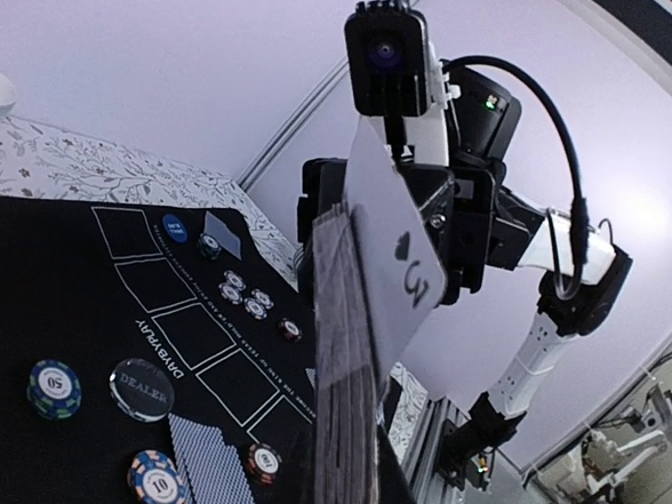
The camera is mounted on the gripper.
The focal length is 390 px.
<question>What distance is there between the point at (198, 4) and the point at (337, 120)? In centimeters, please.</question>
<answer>approx. 48.4 centimeters</answer>
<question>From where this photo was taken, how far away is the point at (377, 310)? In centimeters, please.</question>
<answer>approx. 8.3 centimeters</answer>
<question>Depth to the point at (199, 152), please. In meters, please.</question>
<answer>approx. 0.804 meters</answer>
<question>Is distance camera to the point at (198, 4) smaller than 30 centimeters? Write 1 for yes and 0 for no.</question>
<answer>0</answer>
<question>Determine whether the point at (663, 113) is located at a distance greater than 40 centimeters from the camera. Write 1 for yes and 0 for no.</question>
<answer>1</answer>
